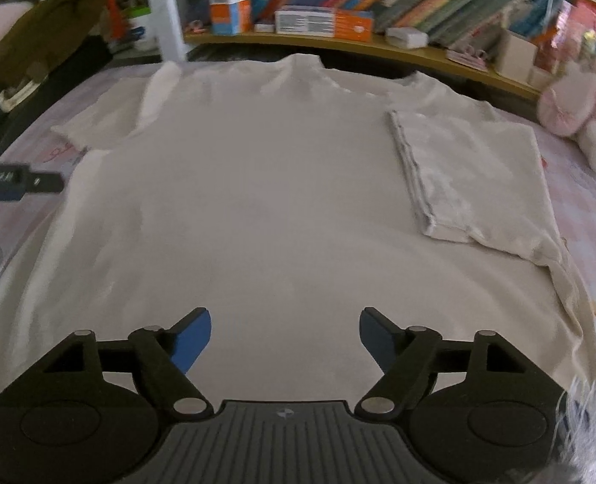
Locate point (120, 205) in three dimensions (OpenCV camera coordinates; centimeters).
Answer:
(-15.4, -3.2, 24.6)

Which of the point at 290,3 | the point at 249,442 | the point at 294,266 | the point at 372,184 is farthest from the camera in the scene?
the point at 290,3

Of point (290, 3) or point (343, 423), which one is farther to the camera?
point (290, 3)

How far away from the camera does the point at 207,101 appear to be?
1.147 feet

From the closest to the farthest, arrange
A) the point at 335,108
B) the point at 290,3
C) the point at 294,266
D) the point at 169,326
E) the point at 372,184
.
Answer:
the point at 169,326
the point at 294,266
the point at 372,184
the point at 335,108
the point at 290,3

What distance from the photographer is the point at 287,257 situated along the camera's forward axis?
0.704 feet

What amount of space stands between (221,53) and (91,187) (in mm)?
371

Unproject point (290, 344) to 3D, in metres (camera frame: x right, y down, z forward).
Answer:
(-0.004, 0.059, 0.178)

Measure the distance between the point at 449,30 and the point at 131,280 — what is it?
0.543 metres

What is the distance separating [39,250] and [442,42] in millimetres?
598

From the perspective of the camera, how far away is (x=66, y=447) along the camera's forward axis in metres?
0.036

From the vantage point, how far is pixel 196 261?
212mm

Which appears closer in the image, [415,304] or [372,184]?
[415,304]

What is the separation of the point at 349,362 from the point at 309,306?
4.3 cm

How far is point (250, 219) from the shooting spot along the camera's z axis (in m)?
0.235

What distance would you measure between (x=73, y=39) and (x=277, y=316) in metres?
0.575

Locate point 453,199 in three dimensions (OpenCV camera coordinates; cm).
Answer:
(13.3, -3.6, 24.8)

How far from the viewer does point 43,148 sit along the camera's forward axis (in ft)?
1.056

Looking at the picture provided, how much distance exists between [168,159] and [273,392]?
231mm

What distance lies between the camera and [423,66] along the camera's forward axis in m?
0.422

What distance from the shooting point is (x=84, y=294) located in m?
0.192

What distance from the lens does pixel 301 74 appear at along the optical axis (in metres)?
0.378

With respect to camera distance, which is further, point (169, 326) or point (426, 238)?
point (426, 238)
